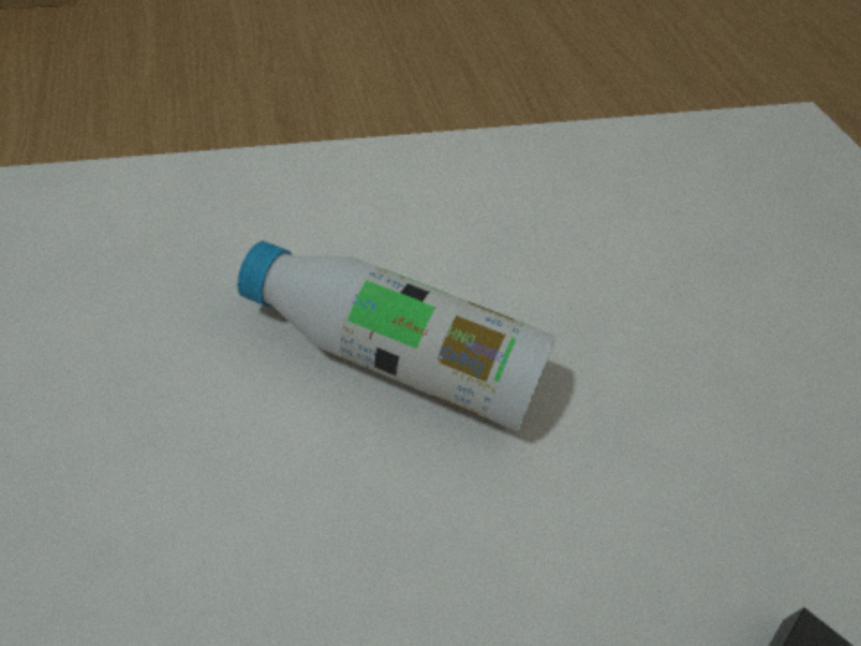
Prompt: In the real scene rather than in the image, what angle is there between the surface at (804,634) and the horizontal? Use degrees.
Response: roughly 1°

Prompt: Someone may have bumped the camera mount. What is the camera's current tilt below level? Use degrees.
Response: roughly 50°

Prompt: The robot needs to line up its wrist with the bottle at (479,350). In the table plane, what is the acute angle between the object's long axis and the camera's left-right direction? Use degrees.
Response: roughly 23°

